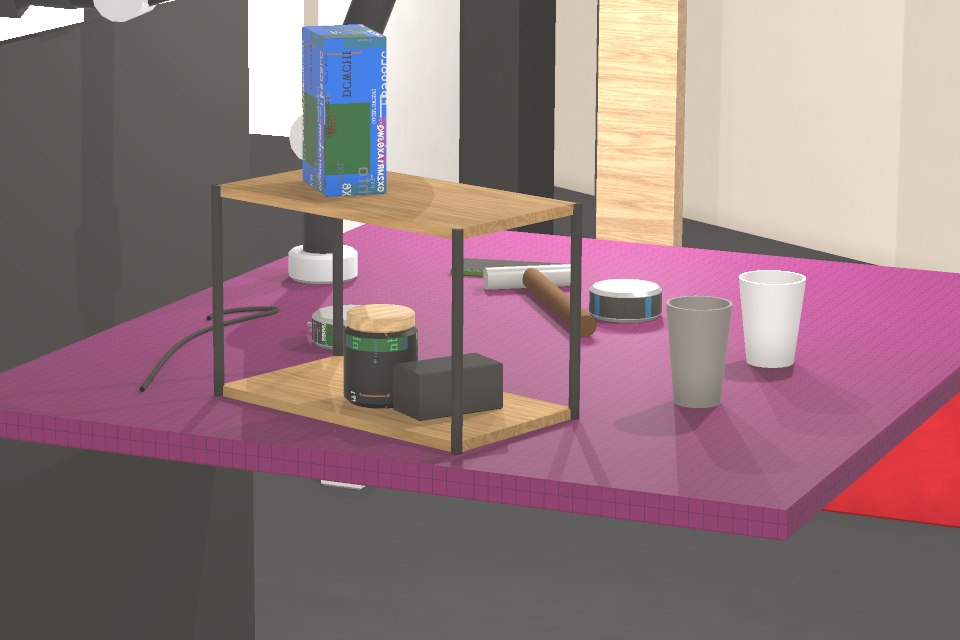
> Tell me the distance from the viewpoint to the box at 344,109. (in feet) Just the number.
10.3
> Next, the distance between the box at 344,109 and the can at 625,300. (in feet) Just the number.
1.9
> Depth of the spot at pixel 329,391 from the viewer (feet)? Just the number.
10.6
> Estimate the camera's range to the spot at pixel 448,342. (in feet) Just the number.
11.5
> Estimate the camera's range to the spot at pixel 333,419. (in feet) Just the number.
10.3
